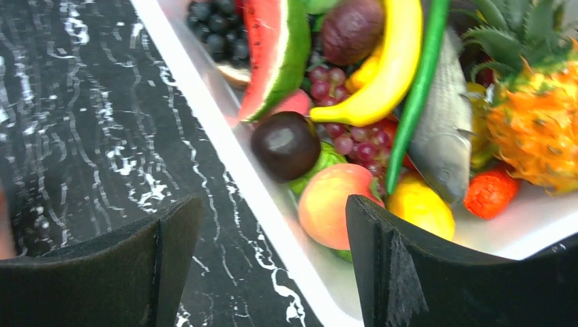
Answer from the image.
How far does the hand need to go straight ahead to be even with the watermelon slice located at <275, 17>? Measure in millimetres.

184 millimetres.

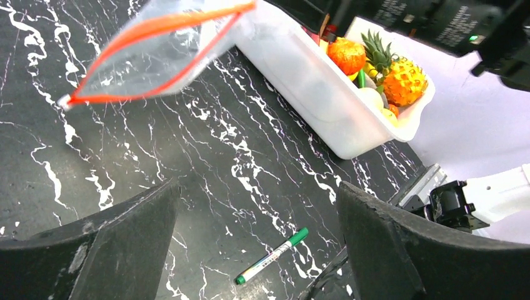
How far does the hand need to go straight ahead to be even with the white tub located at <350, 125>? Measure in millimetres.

274 millimetres.

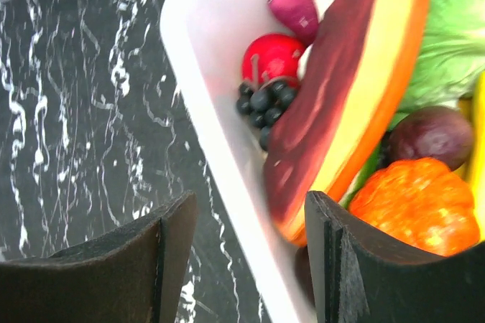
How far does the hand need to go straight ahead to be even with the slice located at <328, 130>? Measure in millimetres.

68 millimetres.

